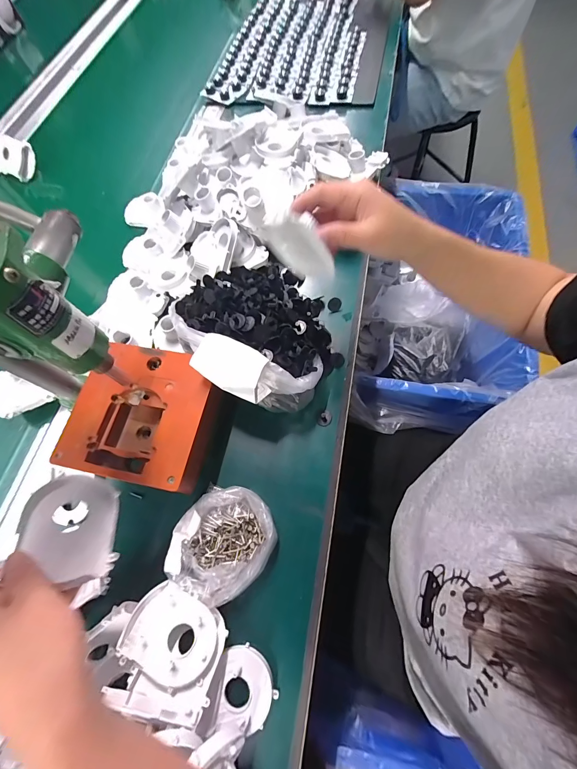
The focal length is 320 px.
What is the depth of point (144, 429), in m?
0.345
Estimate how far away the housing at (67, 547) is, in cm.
26.1
